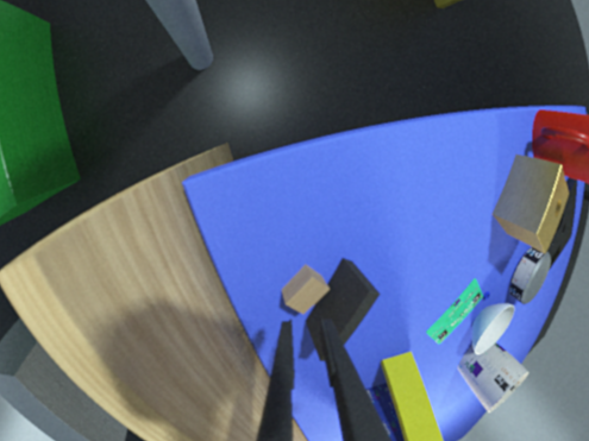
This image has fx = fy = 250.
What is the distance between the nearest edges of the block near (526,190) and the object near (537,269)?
around 0.080 meters
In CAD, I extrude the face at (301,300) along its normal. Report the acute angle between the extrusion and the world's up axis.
around 1°
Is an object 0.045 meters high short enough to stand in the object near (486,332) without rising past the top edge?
nope
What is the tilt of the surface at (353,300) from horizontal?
around 90°
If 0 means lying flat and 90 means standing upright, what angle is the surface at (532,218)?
around 90°
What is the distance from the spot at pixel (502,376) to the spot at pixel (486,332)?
around 0.077 meters
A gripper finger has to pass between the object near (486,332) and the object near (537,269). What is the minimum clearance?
around 0.020 meters
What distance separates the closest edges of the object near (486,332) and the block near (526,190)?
around 0.091 meters
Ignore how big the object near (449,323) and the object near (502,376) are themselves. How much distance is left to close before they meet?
around 0.107 meters
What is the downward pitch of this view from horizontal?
around 67°
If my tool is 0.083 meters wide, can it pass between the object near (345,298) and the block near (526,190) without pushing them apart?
yep
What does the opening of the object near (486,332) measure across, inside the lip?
around 0.080 meters
